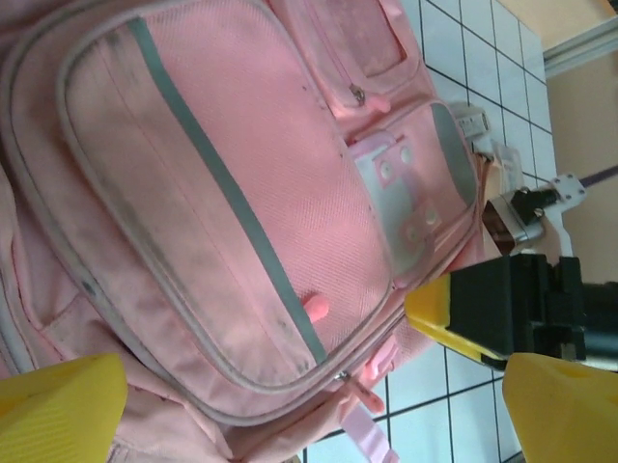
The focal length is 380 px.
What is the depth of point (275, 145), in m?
0.226
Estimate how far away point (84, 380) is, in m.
0.078
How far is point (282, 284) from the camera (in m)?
0.218
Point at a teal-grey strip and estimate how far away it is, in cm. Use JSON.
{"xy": [138, 26], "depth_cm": 18.4}
